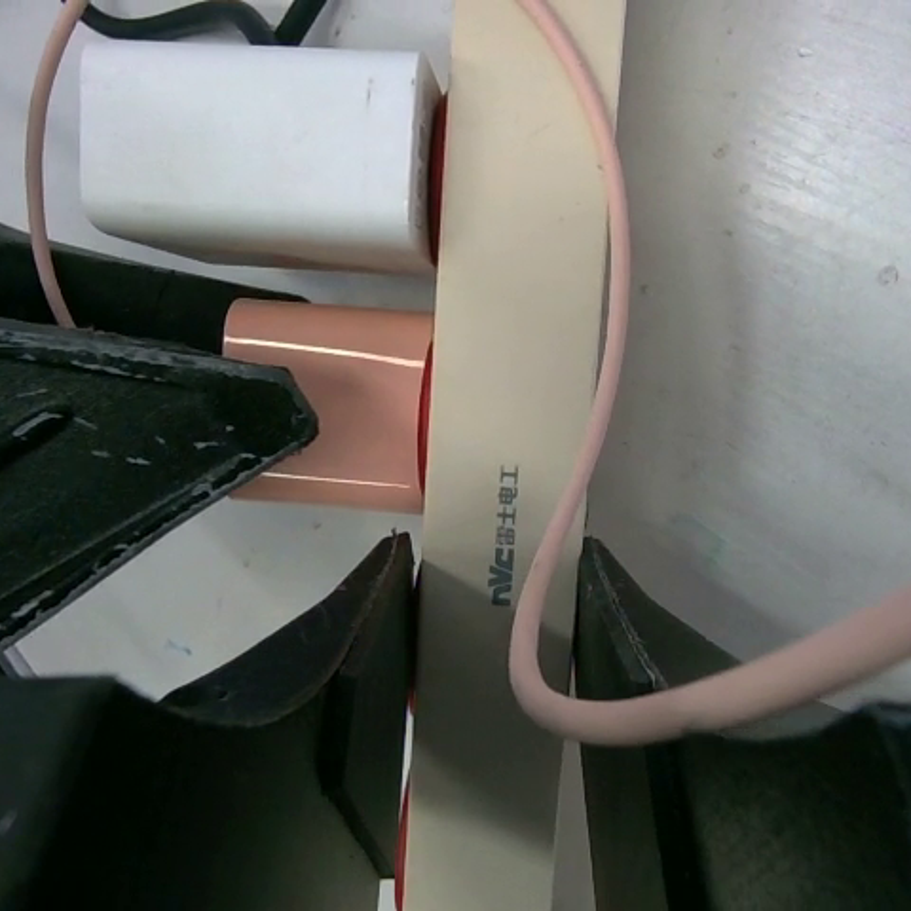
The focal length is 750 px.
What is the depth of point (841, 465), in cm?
14.1
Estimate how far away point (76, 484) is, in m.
0.111
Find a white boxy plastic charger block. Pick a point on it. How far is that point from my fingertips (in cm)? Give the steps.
Where the fingertips would meet: pixel (494, 557), depth ≈ 14.9 cm
White boxy plastic charger block: pixel (240, 156), depth ≈ 11.6 cm
Ahead = object depth - fingertip depth = 11.6 - 14.9 = -3.3 cm
Right of the fingertips ≈ -3.9 cm
Down from the fingertips ≈ -6.6 cm
Distance = √(ahead² + right² + down²) = √((-3.3)² + (-3.9)² + (-6.6)²) = 8.3 cm
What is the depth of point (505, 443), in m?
0.126
